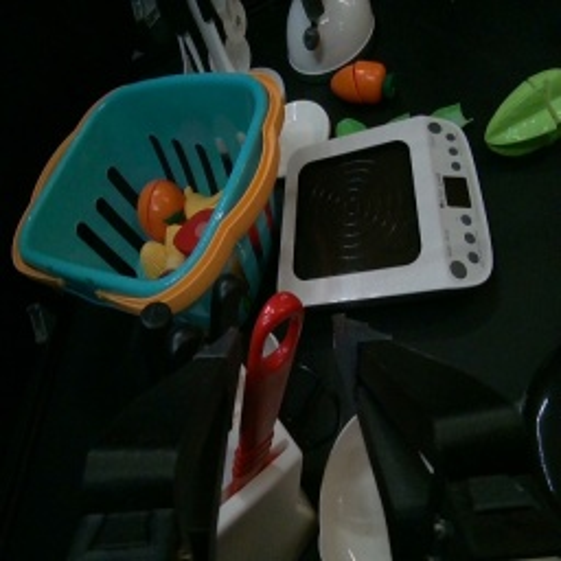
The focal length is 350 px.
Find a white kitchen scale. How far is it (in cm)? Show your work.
Pixel: (384, 209)
Endpoints: (282, 220), (481, 198)
Size in pixels = √((481 − 282)² + (220 − 198)²) = 200 px
Physical size ≈ 17.9 cm
Distance = focal length × physical size / size in pixels = 350 × 17.9 / 200 = 31.3 cm
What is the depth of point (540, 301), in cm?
27.5
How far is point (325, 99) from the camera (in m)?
0.464
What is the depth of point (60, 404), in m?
0.406
